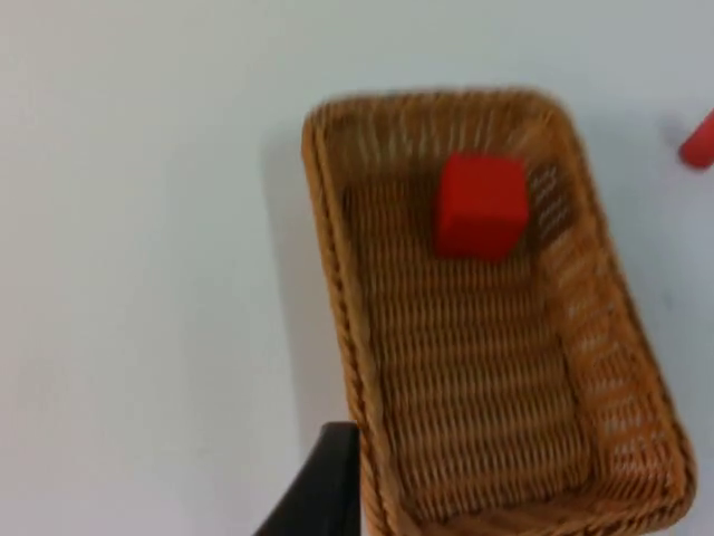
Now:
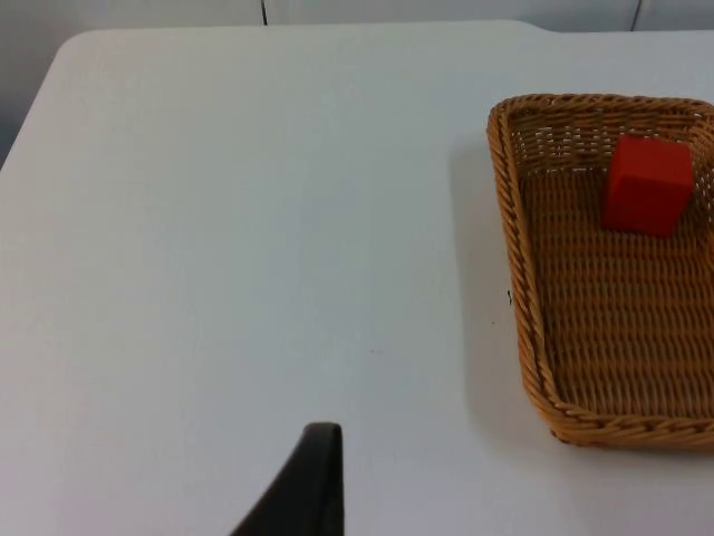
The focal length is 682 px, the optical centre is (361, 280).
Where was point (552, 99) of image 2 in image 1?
[374, 104]
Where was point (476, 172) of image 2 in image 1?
[293, 179]
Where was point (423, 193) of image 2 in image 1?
[231, 216]
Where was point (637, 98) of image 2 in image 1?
[466, 93]
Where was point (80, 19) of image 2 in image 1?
out of view
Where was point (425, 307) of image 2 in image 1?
[247, 380]
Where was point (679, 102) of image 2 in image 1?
[512, 97]
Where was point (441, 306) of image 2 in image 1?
[265, 376]
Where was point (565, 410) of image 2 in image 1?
out of view
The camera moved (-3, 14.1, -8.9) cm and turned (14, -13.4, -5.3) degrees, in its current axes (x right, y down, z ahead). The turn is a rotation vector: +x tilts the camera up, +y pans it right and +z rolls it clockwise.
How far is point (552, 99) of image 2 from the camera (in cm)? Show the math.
In image 1: (374, 104)
Lens distortion: small
Corrected for the turn = (374, 104) rotated by (-14, 13.4, 5.3) degrees = (544, 281)
Parallax in y = 281 − 99 = 182 px
Pixels from centre = 281 − 280 = 1 px
Depth = (focal length × move down − pixels from centre × move ahead) / parallax = (682 × 14.1 − 1 × (-8.9)) / 182 = (9616.2 − (-8.9)) / 182 = 9625.1 / 182 = 52.9 cm
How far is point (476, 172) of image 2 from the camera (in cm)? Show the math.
In image 1: (293, 179)
Lens distortion: small
Corrected for the turn = (293, 179) rotated by (-14, 13.4, 5.3) degrees = (456, 349)
Parallax in y = 349 − 172 = 177 px
Pixels from centre = 349 − 280 = 69 px
Depth = (focal length × move down − pixels from centre × move ahead) / parallax = (682 × 14.1 − 69 × (-8.9)) / 177 = (9616.2 − (-614.1)) / 177 = 10230.3 / 177 = 57.8 cm
